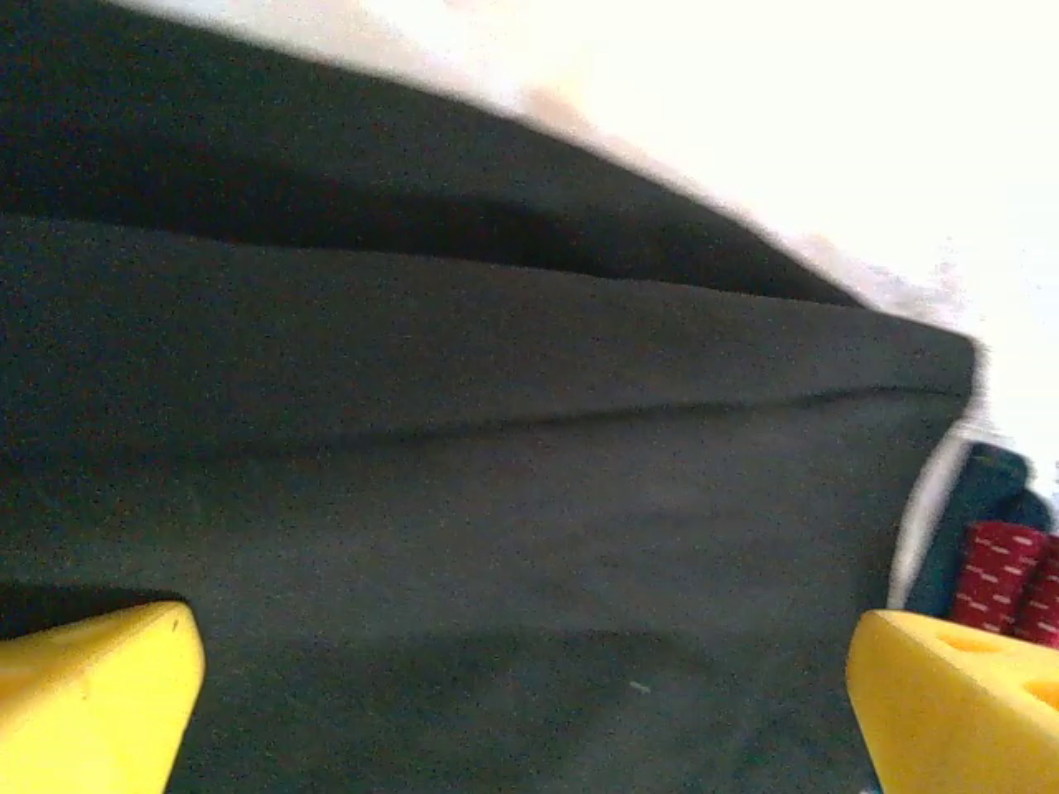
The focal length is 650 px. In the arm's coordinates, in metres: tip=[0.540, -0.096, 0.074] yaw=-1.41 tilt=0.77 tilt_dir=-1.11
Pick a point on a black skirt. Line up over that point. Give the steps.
Black skirt: at (464, 445)
Where the gripper would land: (370, 540)
Offset right in the image ≈ 0.025 m
Offset up in the image ≈ 0.014 m
Image right, in the arm's axes = (cos(yaw), sin(yaw)) = (cos(-1.41), sin(-1.41)) = (0.160, -0.987)
Image up, in the arm's axes = (-sin(yaw), cos(yaw)) = (0.987, 0.160)
Move = offset right × image right + offset up × image up = 0.025 × (0.160, -0.987) + 0.014 × (0.987, 0.160) = (0.018, -0.022) m
Goal = tip + move = (0.540, -0.096) + (0.018, -0.022) = (0.558, -0.118) m
Length of the move = √(0.018² + (-0.022)²) = 0.028 m
Lined up before the move (within 0.02 m)? 0.028 ≥ 0.02, so no
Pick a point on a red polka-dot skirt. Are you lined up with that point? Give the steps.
Red polka-dot skirt: at (1001, 571)
Where the gripper would land: (370, 540)
Offset right in the image ≈ 0.373 m
Offset up in the image ≈ -0.126 m
Image right, in the arm's axes = (cos(yaw), sin(yaw)) = (cos(-1.41), sin(-1.41)) = (0.160, -0.987)
Image up, in the arm's axes = (-sin(yaw), cos(yaw)) = (0.987, 0.160)
Move = offset right × image right + offset up × image up = 0.373 × (0.160, -0.987) + (-0.126) × (0.987, 0.160) = (-0.065, -0.388) m
Goal = tip + move = (0.540, -0.096) + (-0.065, -0.388) = (0.475, -0.484) m
Length of the move = √((-0.065)² + (-0.388)²) = 0.393 m
Lined up (within 0.02 m)? 0.393 ≥ 0.02, so no
